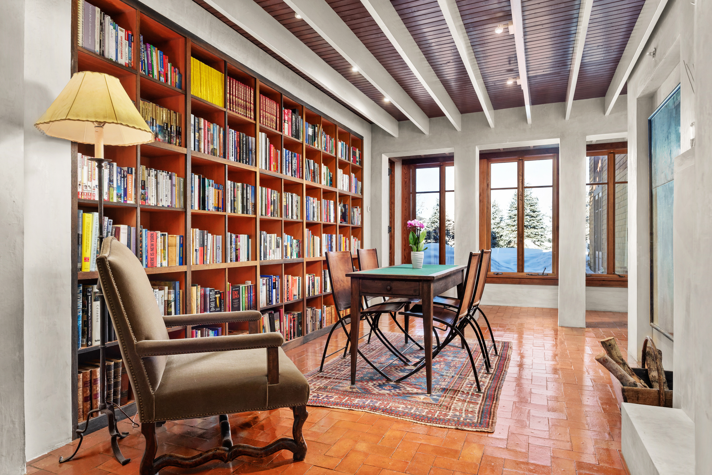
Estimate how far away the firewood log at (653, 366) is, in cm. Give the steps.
Endpoints: (649, 344), (655, 388)
Actual size ≈ 27.1 cm
Apparent size = √((655 − 649)² + (388 − 344)²) = 44 px
Focal length ≈ 410 px
Depth = focal length × actual size / apparent size = 410 × 27.1 / 44 = 252.5 cm
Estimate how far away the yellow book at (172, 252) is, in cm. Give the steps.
Endpoints: (172, 234), (172, 265)
Actual size ≈ 23.5 cm
Apparent size = 265 − 234 = 31 px
Depth = focal length × actual size / apparent size = 410 × 23.5 / 31 = 310.8 cm
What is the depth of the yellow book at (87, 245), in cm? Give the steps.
Endpoints: (89, 212), (87, 271)
Actual size ≈ 35.1 cm
Apparent size = √((89 − 87)² + (271 − 212)²) = 59 px
Depth = focal length × actual size / apparent size = 410 × 35.1 / 59 = 243.9 cm
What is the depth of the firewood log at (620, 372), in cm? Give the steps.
Endpoints: (597, 355), (634, 387)
Actual size ≈ 29.5 cm
Apparent size = √((634 − 597)² + (387 − 355)²) = 49 px
Depth = focal length × actual size / apparent size = 410 × 29.5 / 49 = 246.8 cm
